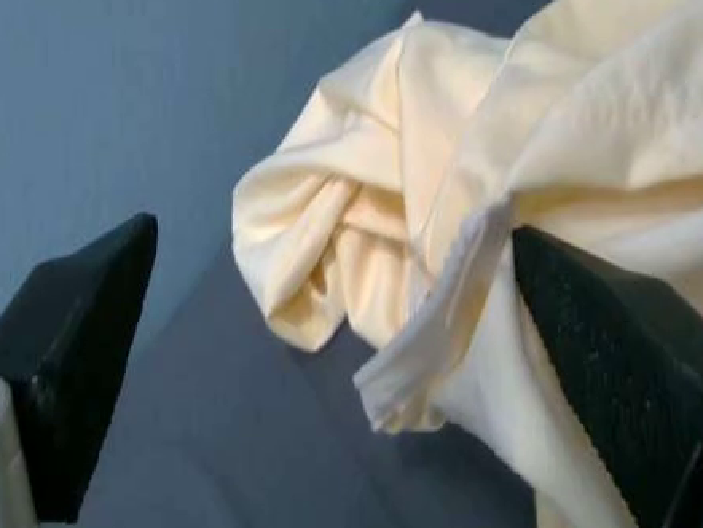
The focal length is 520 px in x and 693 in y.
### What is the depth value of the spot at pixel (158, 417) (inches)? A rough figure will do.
about 15 inches

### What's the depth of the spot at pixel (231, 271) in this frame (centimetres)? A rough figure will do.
about 45 centimetres

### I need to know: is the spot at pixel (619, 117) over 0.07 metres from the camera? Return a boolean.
true

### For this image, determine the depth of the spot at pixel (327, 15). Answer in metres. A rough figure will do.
about 0.52 metres

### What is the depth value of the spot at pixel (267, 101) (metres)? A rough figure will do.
about 0.51 metres

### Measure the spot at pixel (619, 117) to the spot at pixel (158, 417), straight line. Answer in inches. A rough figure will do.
about 13 inches

